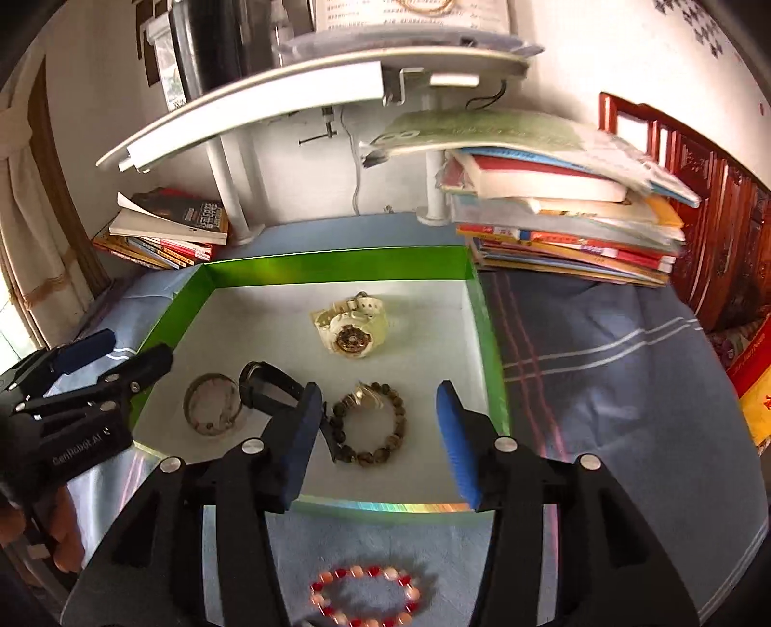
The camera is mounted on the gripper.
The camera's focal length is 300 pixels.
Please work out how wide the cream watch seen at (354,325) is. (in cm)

about 5.8 cm

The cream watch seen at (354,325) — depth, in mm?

about 237 mm

